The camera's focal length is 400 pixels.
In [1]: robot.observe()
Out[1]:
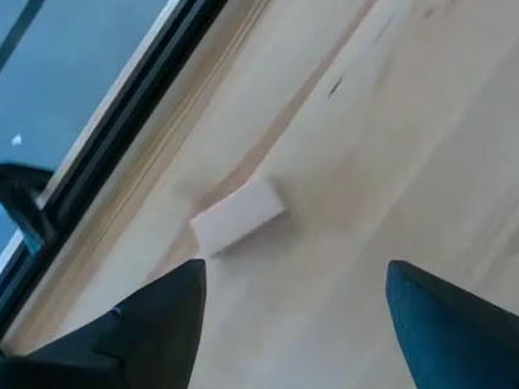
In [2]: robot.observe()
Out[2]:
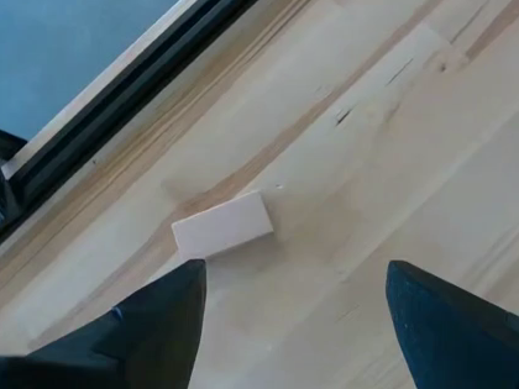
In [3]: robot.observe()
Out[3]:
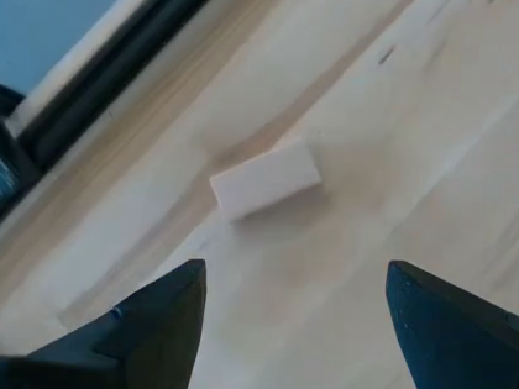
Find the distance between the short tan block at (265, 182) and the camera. 23.6 cm
